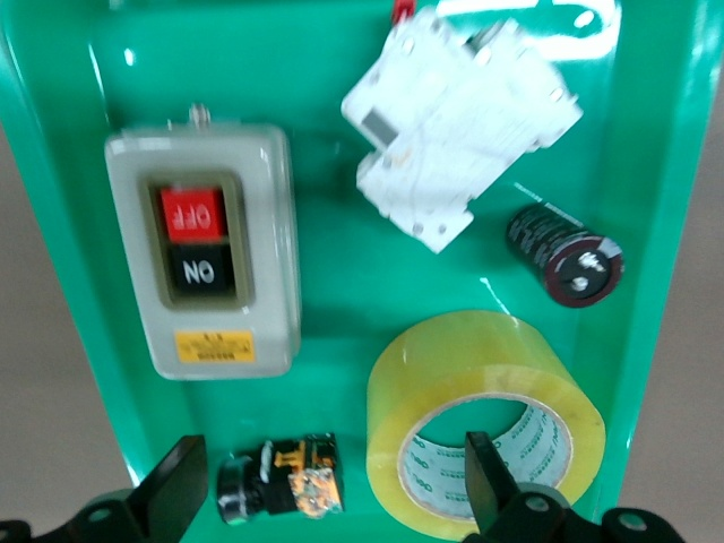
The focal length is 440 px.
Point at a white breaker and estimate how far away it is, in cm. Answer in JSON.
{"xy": [458, 125], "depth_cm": 15.7}
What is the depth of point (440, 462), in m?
0.251
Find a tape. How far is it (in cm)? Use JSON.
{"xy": [451, 372], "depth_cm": 18.6}
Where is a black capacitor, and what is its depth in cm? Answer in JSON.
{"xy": [563, 256], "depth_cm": 16.2}
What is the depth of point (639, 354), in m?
0.205
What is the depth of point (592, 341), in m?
0.223
